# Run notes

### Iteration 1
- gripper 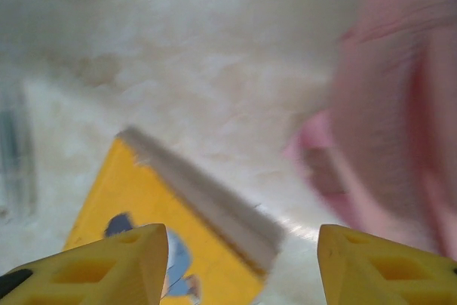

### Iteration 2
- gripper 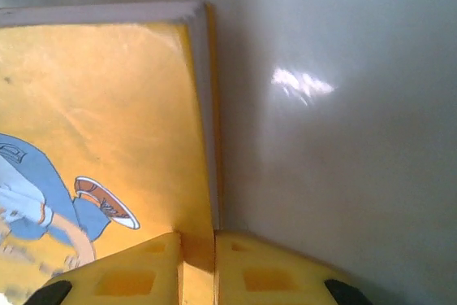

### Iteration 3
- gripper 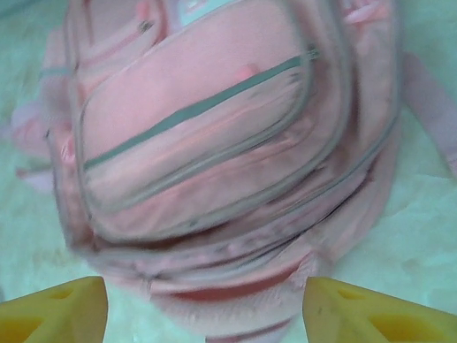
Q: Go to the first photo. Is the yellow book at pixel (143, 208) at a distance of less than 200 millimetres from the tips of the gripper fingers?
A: Yep
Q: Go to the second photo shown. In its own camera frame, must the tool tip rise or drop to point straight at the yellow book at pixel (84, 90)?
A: Up
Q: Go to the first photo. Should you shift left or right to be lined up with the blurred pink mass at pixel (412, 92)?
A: Right
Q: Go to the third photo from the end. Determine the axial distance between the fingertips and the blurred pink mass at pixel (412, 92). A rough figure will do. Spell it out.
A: Thirty-two millimetres
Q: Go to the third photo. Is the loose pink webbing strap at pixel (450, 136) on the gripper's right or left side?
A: Right
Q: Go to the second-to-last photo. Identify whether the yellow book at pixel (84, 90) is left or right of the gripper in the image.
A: Left
